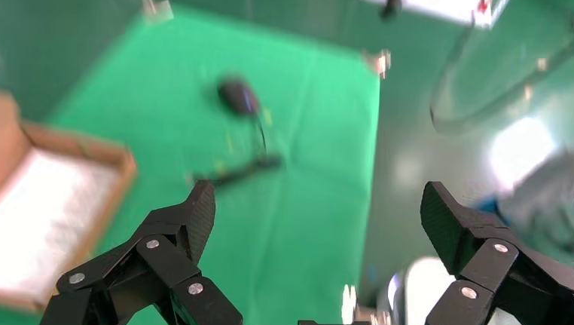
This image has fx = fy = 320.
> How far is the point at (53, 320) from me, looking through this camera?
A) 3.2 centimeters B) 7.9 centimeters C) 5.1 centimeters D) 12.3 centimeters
B
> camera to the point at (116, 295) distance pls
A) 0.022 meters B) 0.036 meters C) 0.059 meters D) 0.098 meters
D
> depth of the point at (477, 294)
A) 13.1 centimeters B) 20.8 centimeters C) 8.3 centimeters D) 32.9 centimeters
C
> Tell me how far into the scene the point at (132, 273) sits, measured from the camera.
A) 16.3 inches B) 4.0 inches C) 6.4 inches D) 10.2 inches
B
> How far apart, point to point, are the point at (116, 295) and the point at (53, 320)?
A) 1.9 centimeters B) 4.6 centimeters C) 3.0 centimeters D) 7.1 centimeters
A
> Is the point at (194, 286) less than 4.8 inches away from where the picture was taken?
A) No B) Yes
B
